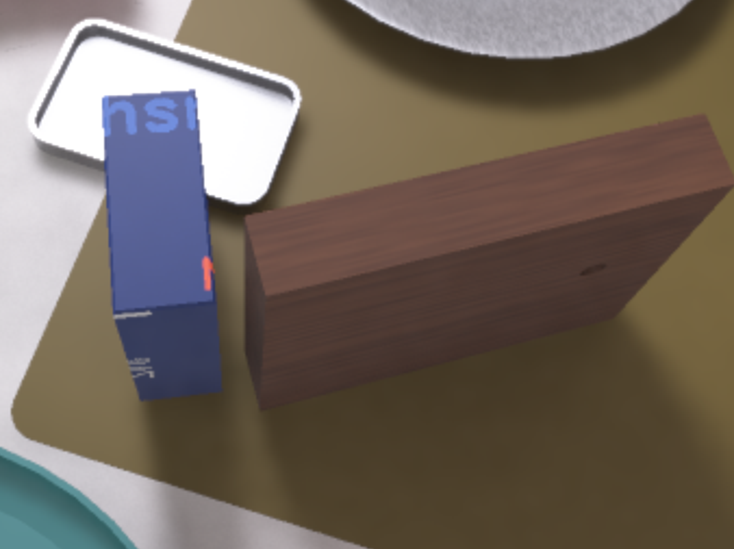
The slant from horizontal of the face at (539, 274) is 90°.
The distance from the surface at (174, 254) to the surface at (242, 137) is 115mm.
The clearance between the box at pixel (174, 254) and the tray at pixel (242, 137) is 3mm.
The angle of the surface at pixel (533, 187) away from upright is 90°.
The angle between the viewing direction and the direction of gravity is 21°.
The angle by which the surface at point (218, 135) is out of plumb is 90°.
